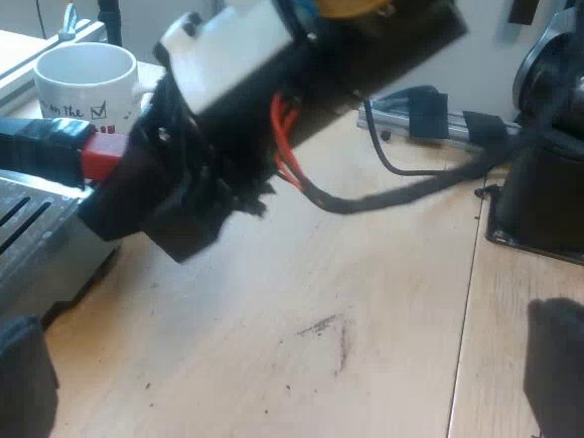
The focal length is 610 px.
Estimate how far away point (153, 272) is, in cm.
44.8
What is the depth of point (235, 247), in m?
0.475
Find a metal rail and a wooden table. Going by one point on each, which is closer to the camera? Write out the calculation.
Metal rail: at (464, 126), depth ≈ 60.9 cm
Wooden table: at (272, 287), depth ≈ 44.4 cm
Compare the depths: 44.4 < 60.9
Answer: wooden table
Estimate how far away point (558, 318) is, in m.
0.106
